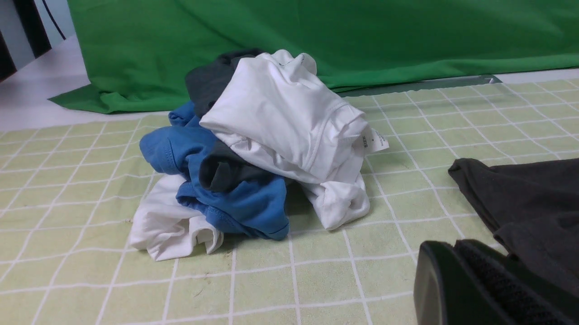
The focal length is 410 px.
Q: In this image, which is closer: the spot at (x=246, y=236) or the tablecloth at (x=68, y=180)?
A: The spot at (x=246, y=236) sits closer.
Q: Estimate how far from the lens the spot at (x=451, y=116) is.
A: Close to 52.0cm.
Q: The spot at (x=138, y=140) is how far from the camera?
A: Roughly 51.8cm from the viewpoint.
Q: Checking: how far is the spot at (x=549, y=54) from my camera right now?
A: Around 62.6cm.
Q: Distance, the spot at (x=198, y=62) to the tablecloth at (x=68, y=180)?
A: About 24.8cm.
